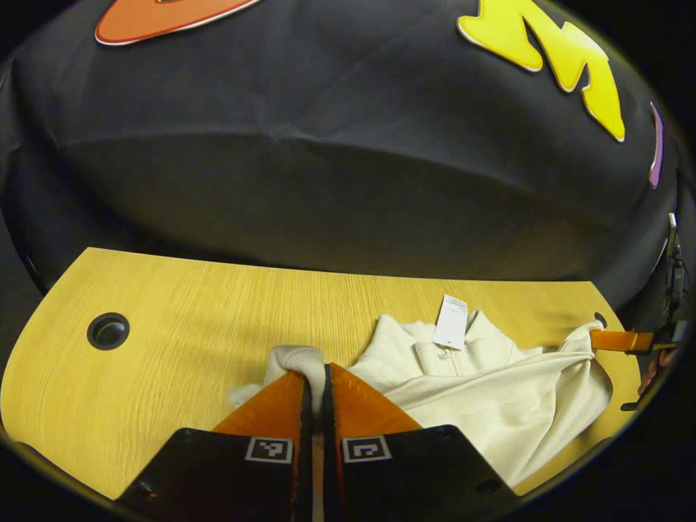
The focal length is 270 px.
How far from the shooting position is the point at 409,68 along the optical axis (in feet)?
0.612

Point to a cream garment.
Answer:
(495,393)

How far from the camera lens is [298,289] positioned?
0.253 meters

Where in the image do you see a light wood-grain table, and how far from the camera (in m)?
[183,343], 0.171 m

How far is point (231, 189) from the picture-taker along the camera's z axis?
0.831ft

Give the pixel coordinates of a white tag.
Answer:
[452,322]

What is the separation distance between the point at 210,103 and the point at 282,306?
238mm

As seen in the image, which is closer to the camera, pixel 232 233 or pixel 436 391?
pixel 436 391

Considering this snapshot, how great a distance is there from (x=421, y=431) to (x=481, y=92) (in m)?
0.326

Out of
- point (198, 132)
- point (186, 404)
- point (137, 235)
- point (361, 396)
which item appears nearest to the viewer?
point (361, 396)

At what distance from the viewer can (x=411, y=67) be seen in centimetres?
18.6

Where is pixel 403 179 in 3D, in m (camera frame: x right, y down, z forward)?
(0.061, -0.099, 0.266)

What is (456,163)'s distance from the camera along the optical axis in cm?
25.7

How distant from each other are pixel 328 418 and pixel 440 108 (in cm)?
29.9

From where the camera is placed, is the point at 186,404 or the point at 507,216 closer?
the point at 186,404

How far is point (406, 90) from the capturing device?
0.203 m

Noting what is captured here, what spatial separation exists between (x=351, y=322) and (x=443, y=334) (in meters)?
0.099

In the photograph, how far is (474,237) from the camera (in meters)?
0.325

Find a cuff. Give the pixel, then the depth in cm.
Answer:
(293,360), 13.3 cm

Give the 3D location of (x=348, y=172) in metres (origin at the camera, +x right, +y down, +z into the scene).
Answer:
(0.001, -0.103, 0.256)

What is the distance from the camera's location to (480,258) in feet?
1.150
